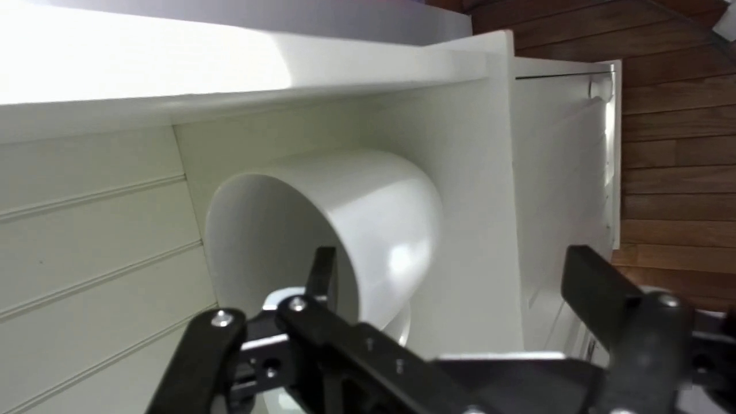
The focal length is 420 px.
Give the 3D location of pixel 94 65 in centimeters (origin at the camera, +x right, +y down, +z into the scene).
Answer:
(-4.5, -2.3, 6.8)

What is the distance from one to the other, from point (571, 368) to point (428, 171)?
16.3 centimetres

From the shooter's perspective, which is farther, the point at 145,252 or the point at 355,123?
the point at 145,252

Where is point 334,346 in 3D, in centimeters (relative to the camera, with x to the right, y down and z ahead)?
(-0.8, 2.9, 9.0)

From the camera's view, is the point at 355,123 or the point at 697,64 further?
the point at 697,64

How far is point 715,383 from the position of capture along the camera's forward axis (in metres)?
0.114

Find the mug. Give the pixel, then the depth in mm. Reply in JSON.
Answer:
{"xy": [391, 213], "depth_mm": 194}

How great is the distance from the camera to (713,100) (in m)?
0.831

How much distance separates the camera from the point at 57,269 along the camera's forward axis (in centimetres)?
31.2

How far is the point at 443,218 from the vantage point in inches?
9.47

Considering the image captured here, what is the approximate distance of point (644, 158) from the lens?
3.028 ft

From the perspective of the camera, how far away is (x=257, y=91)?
10.0 cm

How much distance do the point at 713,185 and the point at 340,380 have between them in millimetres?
1056

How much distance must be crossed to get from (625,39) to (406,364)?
1027 mm

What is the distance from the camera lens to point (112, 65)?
70mm

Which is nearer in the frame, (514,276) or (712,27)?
(514,276)

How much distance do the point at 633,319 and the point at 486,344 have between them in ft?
0.529

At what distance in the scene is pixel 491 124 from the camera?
21.7 centimetres
